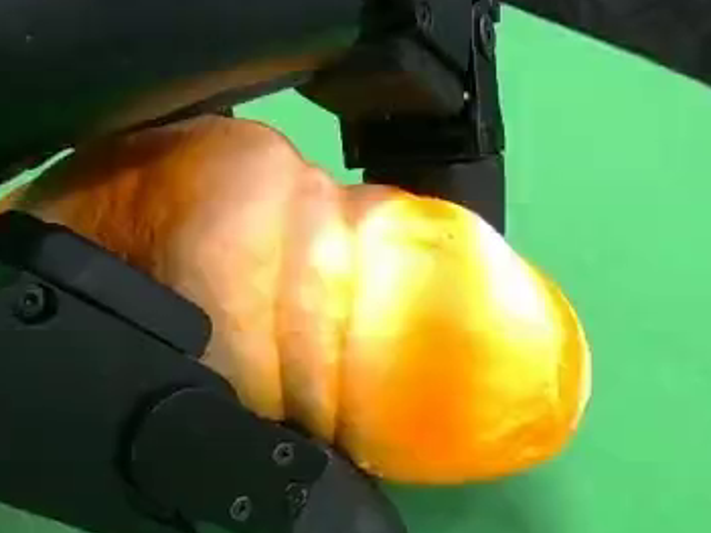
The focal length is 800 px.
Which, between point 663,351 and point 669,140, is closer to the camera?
point 663,351

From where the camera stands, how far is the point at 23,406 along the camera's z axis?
80 mm

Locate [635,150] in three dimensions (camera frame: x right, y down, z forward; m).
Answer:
(0.131, -0.054, 0.370)

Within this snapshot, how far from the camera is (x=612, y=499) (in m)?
0.174

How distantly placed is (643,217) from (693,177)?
0.067m

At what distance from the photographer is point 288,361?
115 millimetres

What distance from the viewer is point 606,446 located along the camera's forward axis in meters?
0.189

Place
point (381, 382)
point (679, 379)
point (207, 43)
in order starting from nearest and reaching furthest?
point (207, 43) → point (381, 382) → point (679, 379)

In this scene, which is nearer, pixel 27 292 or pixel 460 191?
pixel 27 292

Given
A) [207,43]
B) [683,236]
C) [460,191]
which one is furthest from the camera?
[683,236]

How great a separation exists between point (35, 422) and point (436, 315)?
58 millimetres

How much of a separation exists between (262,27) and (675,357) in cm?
18.6

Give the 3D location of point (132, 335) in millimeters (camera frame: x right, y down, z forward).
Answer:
(-24, 7, 87)

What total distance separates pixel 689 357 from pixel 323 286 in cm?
15.4

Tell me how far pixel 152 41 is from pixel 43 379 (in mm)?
36

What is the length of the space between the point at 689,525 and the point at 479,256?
9.5 centimetres

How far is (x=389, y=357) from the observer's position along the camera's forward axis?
0.384ft

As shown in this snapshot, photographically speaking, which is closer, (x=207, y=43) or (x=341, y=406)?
(x=207, y=43)

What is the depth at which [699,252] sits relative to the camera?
0.290 meters

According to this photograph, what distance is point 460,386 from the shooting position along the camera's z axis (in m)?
0.118

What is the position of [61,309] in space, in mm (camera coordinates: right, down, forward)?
(-30, 4, 82)

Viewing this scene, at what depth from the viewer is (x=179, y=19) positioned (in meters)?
0.073

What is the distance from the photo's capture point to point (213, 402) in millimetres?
91
